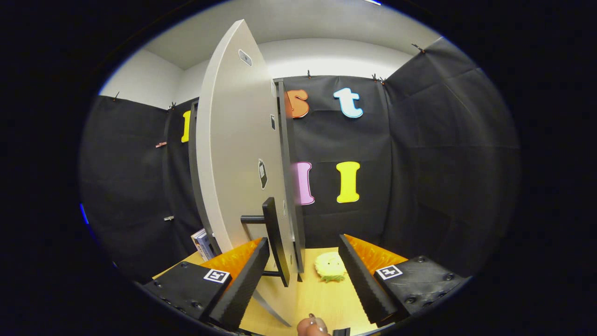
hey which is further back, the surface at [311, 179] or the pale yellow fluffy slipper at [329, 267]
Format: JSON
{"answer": "surface at [311, 179]"}
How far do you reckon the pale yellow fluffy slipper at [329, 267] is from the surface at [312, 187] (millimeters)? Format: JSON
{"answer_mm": 545}
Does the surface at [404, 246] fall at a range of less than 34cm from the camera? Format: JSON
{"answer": false}
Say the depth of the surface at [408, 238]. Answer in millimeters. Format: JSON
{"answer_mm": 740}
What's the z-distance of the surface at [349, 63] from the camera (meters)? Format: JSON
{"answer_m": 0.850}
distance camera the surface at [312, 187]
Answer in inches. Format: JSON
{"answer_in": 36.6}
